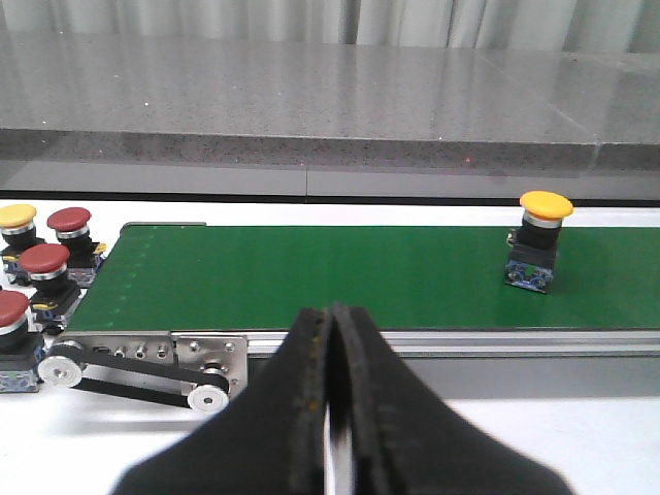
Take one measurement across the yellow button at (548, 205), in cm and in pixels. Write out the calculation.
Actual size ≈ 3.9 cm
Edges: (521, 205), (571, 205)
Apparent size = 571 − 521 = 50 px
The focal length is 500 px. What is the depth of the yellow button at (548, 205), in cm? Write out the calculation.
Distance = focal length × actual size ÷ apparent size = 500 × 3.9 ÷ 50 = 39.0 cm
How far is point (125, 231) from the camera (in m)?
0.471
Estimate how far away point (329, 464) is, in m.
0.109
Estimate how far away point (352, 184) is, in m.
0.675
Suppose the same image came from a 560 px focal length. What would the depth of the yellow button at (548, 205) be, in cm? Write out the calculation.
Distance = focal length × actual size ÷ apparent size = 560 × 3.9 ÷ 50 = 43.7 cm
